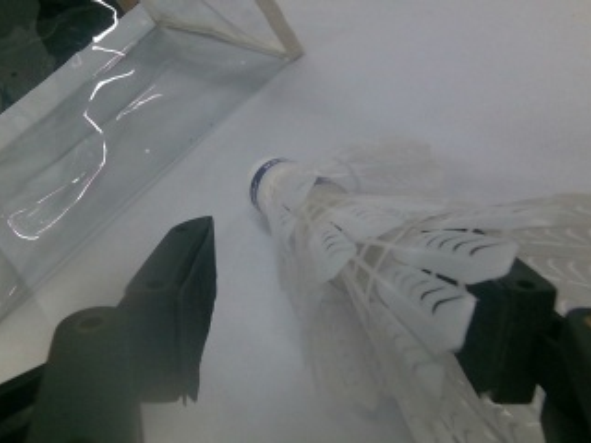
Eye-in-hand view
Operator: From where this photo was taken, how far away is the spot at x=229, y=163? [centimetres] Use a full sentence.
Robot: Measured from the camera, the spot at x=229, y=163 is 21.4 centimetres away.
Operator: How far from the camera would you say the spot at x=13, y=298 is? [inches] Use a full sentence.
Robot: The spot at x=13, y=298 has a depth from the camera of 8.4 inches.
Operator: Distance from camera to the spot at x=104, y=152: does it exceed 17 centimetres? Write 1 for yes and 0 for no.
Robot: 1
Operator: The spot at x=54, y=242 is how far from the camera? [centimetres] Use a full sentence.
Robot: The estimated depth of the spot at x=54, y=242 from the camera is 23.1 centimetres.
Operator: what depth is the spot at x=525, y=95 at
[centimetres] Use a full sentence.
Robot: The spot at x=525, y=95 is at a depth of 16.8 centimetres.
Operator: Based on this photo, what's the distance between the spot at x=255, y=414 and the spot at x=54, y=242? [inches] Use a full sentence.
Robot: The real-world distance between the spot at x=255, y=414 and the spot at x=54, y=242 is approximately 6.7 inches.
